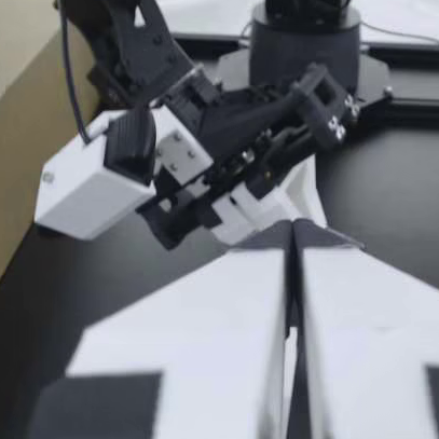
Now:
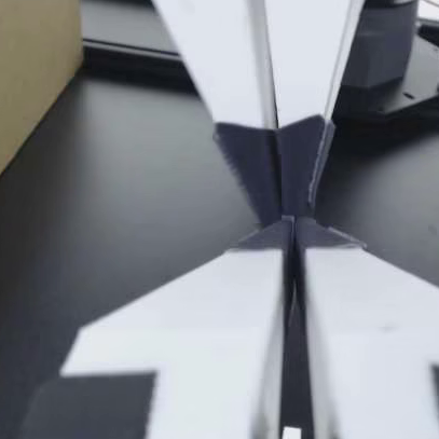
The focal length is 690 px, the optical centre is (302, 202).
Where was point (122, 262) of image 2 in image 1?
[154, 239]
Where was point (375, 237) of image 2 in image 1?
[344, 204]
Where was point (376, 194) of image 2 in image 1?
[343, 175]
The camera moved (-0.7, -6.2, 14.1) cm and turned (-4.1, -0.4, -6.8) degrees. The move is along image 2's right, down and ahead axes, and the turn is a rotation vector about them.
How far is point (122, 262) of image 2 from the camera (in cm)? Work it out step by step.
Same point in image 1: (154, 239)
Lens distortion: small
Corrected for the turn = (154, 239) rotated by (4.1, 0.4, 6.8) degrees = (159, 172)
Disparity in y = 172 - 262 = -90 px
Pixels from centre = 172 - 202 = -30 px
Depth = (focal length * move down - pixels from centre * move ahead) / disparity = (690 * (-6.2) - (-30) * 14.1) / (-90) = (-4278 - (-423)) / (-90) = -3855 / (-90) = 42.8 cm
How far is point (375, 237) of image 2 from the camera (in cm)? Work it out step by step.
Same point in image 1: (344, 204)
Lens distortion: small
Corrected for the turn = (344, 204) rotated by (4.1, 0.4, 6.8) degrees = (351, 160)
Disparity in y = 160 - 237 = -77 px
Pixels from centre = 160 - 202 = -42 px
Depth = (focal length * move down - pixels from centre * move ahead) / disparity = (690 * (-6.2) - (-42) * 14.1) / (-77) = (-4278 - (-592.2)) / (-77) = -3685.8 / (-77) = 47.9 cm
